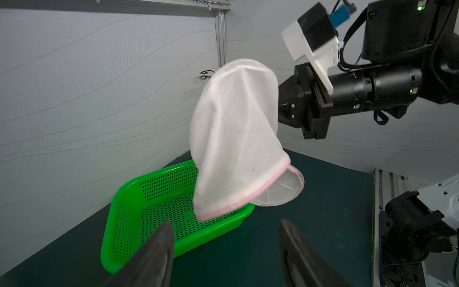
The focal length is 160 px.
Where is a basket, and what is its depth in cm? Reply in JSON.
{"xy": [155, 198], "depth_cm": 53.7}
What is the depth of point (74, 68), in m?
0.414
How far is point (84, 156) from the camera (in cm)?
48.1
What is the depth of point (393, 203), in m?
0.362
